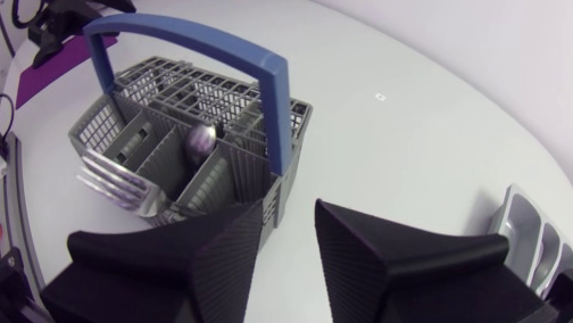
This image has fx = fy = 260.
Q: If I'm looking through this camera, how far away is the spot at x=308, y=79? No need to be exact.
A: 45 cm
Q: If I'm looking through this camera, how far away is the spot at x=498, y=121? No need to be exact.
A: 43 cm
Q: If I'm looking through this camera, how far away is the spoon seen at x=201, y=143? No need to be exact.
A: 21 cm
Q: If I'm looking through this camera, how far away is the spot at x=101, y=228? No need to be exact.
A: 27 cm
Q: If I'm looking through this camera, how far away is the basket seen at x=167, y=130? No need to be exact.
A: 24 cm
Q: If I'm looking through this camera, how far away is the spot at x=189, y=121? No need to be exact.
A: 23 cm
